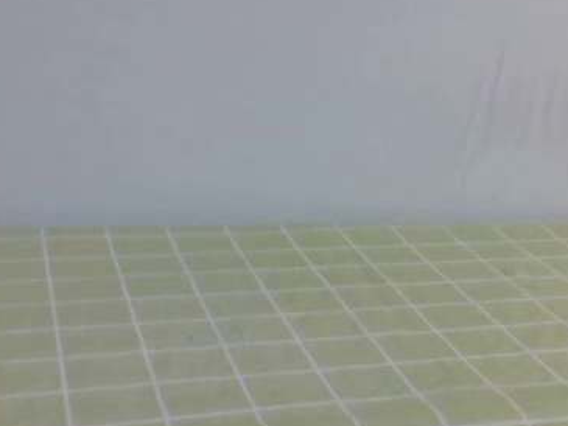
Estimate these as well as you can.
Query: Need to know the nearer one: the point at (506, 414) or the point at (81, 303).
Result: point at (506, 414)
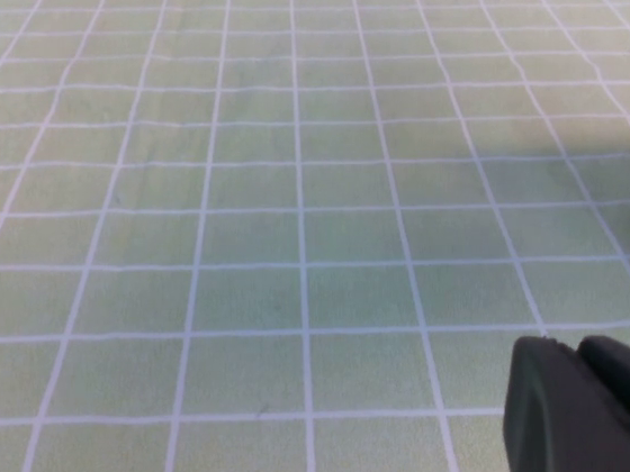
Query: Need to know the nearer one: the point at (251, 23) or the point at (468, 208).
Result: point at (468, 208)
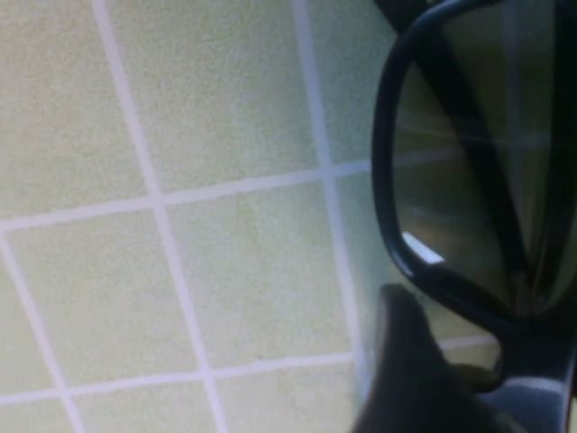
Query: Need to know the nearer one: the point at (123, 394) or the point at (337, 67).
Result: point at (337, 67)
